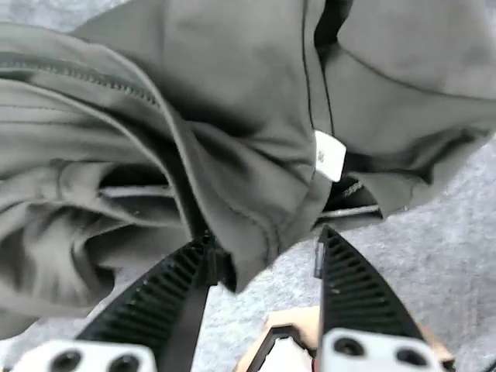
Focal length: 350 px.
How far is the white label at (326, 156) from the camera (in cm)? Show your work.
True span ≈ 1.3 cm
Edges: (315, 156), (345, 156)
Apparent span = 345 − 315 = 30 px
Distance = focal length × true span / apparent span = 350 × 1.3 / 30 = 15.2 cm
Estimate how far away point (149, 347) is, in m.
0.079
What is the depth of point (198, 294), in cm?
10.7
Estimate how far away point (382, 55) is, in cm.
14.9
